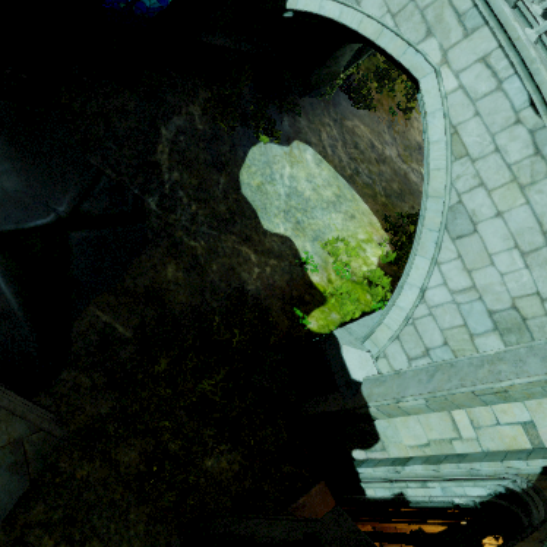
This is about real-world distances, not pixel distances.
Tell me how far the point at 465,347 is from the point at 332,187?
7.37 metres

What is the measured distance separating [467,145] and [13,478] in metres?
8.53

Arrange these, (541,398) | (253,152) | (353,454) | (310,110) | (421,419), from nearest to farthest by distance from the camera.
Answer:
(541,398) → (421,419) → (353,454) → (253,152) → (310,110)

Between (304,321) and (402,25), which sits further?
(304,321)

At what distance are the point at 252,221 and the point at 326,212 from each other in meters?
2.97

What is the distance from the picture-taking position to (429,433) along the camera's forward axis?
9.04 meters

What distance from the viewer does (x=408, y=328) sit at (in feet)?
30.1

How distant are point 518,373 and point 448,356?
1389mm

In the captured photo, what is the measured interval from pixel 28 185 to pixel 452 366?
8203mm

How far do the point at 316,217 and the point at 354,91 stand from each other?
24.6ft

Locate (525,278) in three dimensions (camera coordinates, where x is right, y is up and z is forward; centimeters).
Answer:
(379, 2, 775)

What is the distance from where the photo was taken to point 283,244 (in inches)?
488

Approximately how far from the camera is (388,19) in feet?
26.7

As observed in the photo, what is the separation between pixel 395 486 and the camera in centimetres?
897

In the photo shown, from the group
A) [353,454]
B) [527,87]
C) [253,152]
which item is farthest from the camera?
[253,152]

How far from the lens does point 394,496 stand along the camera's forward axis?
9.03 m

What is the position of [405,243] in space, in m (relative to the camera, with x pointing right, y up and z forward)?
(3.87, 1.04, 14.56)

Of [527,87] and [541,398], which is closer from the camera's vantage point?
[527,87]

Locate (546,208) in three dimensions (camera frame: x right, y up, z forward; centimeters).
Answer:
(397, 104, 735)

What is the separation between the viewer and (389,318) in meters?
9.34

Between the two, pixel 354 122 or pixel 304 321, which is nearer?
pixel 304 321

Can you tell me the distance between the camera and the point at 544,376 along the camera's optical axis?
283 inches

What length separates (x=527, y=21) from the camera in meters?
9.46
